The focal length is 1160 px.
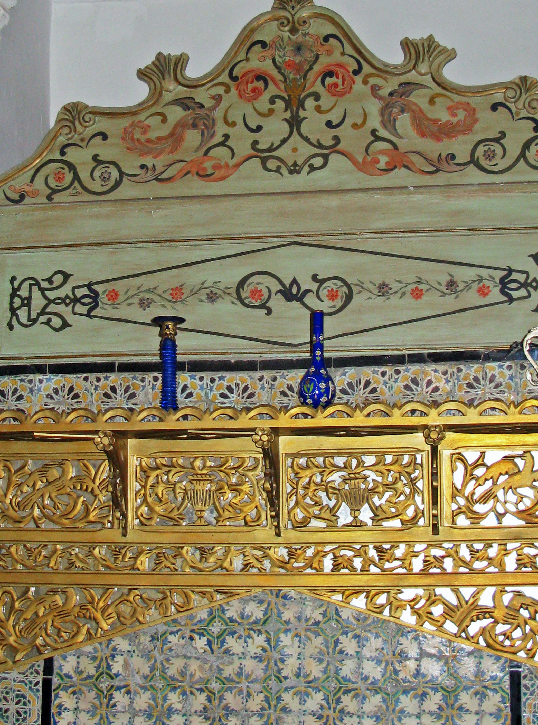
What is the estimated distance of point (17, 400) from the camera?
10.9 ft

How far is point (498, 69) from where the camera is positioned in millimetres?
4048

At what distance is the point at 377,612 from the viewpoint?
10.0 ft

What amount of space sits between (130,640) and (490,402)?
116cm

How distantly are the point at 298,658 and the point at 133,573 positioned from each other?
0.49m

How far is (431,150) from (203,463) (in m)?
1.16

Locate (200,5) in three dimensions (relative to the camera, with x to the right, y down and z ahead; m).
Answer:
(-0.25, -1.32, 4.21)

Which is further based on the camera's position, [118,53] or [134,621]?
[118,53]

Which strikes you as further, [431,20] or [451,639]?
[431,20]

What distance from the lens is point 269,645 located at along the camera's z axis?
123 inches

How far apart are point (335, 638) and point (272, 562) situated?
26cm

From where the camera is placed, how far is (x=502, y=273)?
10.9 ft

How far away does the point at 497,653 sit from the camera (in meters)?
3.01

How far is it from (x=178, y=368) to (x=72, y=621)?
0.74 m

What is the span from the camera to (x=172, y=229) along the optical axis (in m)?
3.46

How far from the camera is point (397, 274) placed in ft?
11.0

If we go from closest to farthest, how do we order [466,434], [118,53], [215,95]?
[466,434], [215,95], [118,53]

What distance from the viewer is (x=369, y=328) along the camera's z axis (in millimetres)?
3302

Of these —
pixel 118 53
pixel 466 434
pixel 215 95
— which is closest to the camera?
pixel 466 434

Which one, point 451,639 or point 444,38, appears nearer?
point 451,639

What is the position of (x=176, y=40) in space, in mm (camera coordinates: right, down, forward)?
(-340, -1186, 4195)

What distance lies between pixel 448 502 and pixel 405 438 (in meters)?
0.20

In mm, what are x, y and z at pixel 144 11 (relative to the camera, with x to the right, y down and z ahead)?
(-464, -1303, 4225)
